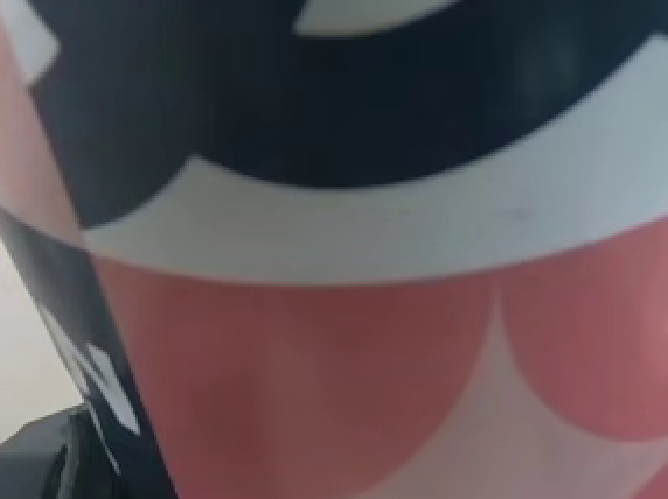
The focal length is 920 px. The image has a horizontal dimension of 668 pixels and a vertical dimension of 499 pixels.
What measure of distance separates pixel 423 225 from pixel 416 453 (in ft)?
0.05

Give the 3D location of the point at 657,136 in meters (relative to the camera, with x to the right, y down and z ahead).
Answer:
(0.018, -0.006, 0.052)

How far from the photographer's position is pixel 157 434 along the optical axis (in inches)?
2.28

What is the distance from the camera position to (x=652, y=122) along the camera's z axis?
51 mm

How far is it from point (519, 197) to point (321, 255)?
0.01 m

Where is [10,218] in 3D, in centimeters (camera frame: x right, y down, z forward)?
(-2.0, -0.2, 5.6)

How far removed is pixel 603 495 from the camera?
6.0 cm

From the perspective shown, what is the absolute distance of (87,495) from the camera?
6.7 cm

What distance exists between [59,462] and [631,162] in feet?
0.15

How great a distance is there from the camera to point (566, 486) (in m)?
0.06

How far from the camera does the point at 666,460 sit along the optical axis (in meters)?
0.06

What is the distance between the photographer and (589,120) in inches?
1.96

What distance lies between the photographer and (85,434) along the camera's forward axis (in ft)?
0.24

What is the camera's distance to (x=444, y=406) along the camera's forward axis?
0.05 m

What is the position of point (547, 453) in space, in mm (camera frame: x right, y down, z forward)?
(13, 13, 56)
